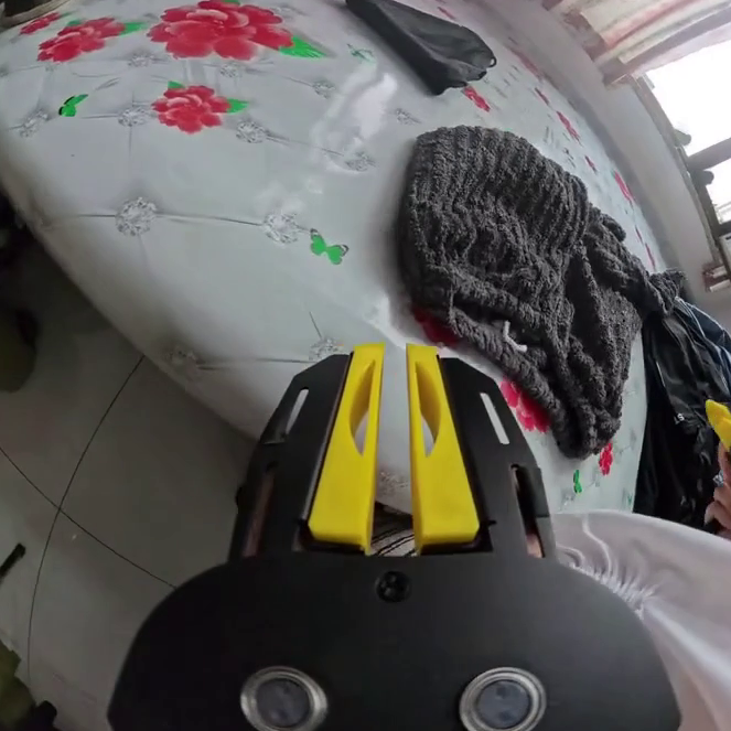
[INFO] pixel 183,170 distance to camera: 17.3 cm
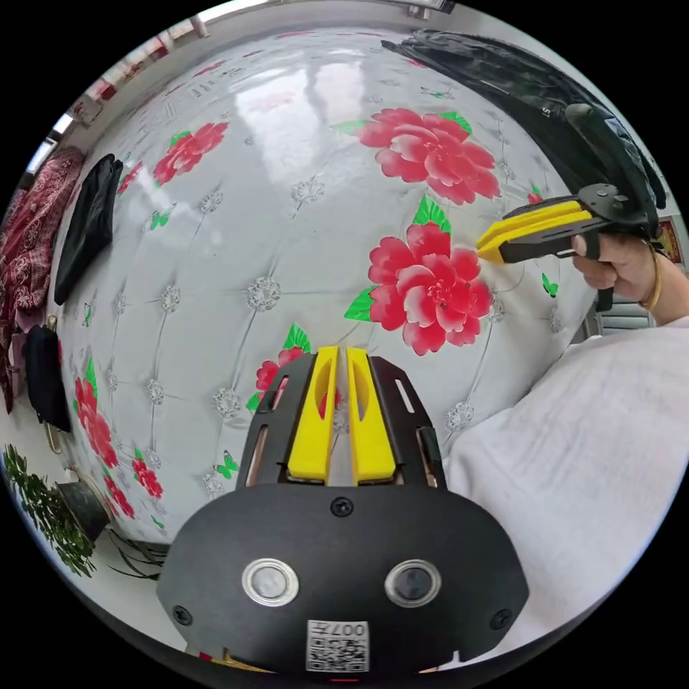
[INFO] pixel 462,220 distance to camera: 17.8 cm
